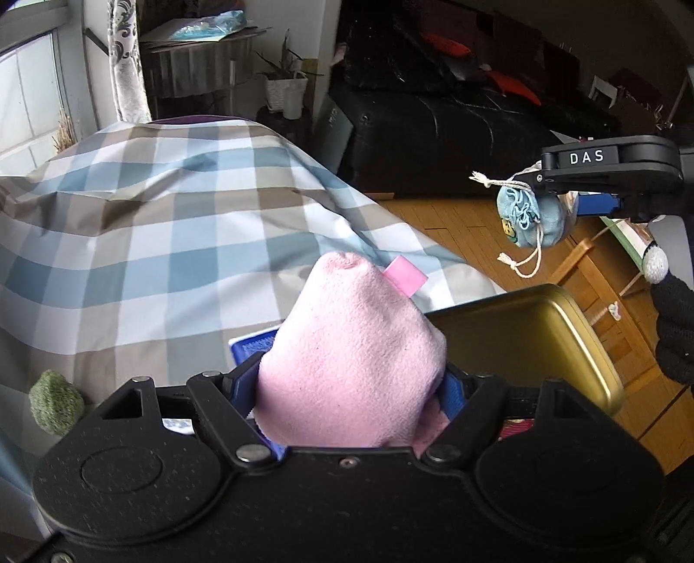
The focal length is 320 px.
[request] Estimate depth: the pink plush pouch at [351, 359].
[reply] 0.108m
[request] If you measured straight from the gold tin at [541, 337] to the pink plush pouch at [351, 359] with a ruler, what would you get?
[reply] 0.374m
[request] What's the camera depth reading for the gold tin at [541, 337]?
[reply] 0.375m
[request] Estimate the distance from the camera to point [166, 503].
[reply] 0.040m
[request] Verify: the checked cloth at [173, 242] has smaller depth from the camera than the blue bag at [531, 216]. True or false?
[reply] false
[request] Give the depth of point [239, 127] relative to the camera.
[reply] 0.601m
[request] depth of point [206, 49]
[reply] 0.584m
[request] what is distance of point [539, 311] to the camera
[reply] 0.398m
